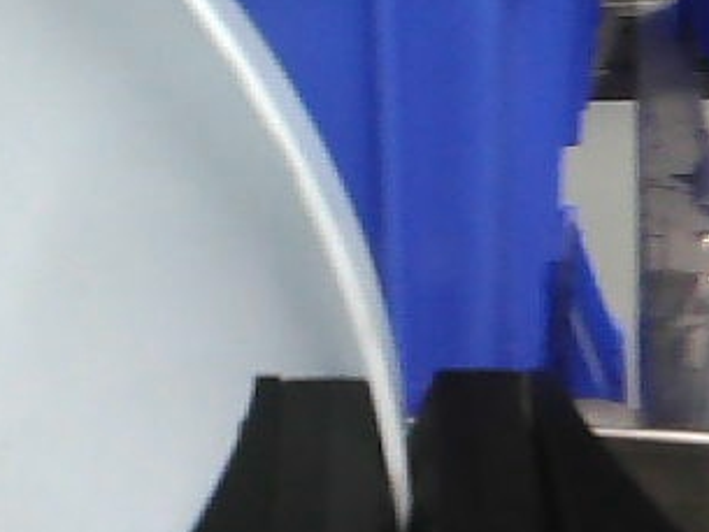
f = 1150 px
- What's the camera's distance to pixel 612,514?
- Approx. 8.6 cm.
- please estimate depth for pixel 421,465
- Approx. 10.0 cm.
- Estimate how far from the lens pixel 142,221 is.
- Approx. 13.1 cm.
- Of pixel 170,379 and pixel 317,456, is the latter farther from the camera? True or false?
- False.
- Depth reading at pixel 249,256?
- Approx. 12.6 cm.
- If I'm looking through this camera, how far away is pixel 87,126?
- Approx. 12.8 cm.
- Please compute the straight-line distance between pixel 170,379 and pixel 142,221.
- Approx. 2.0 cm.
